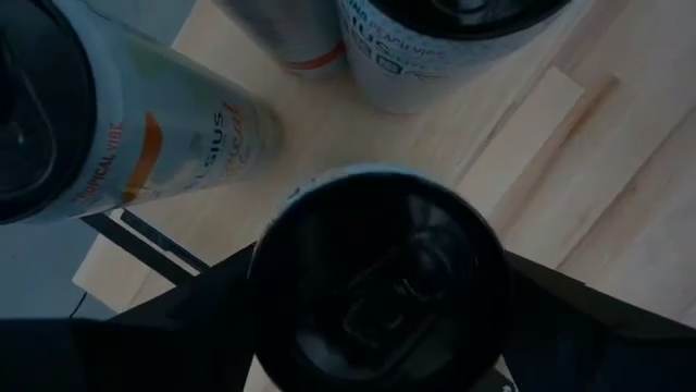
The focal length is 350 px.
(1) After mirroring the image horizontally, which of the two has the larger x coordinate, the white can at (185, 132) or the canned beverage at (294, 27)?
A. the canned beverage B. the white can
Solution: B.
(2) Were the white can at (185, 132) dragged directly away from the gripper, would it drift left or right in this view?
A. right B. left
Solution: B.
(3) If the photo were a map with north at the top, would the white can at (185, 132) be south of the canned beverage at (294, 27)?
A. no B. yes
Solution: B.
